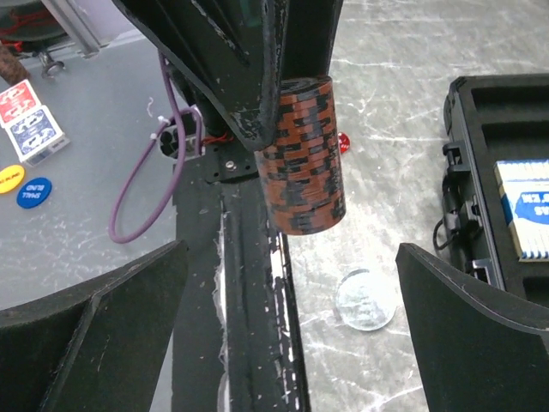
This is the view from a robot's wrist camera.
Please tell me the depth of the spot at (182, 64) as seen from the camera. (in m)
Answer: 0.143
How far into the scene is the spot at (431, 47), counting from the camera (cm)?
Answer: 50.5
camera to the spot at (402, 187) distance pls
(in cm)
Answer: 40.4
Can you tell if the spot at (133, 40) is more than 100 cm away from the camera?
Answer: no
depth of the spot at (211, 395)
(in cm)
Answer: 33.8
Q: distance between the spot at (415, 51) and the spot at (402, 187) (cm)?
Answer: 23.3
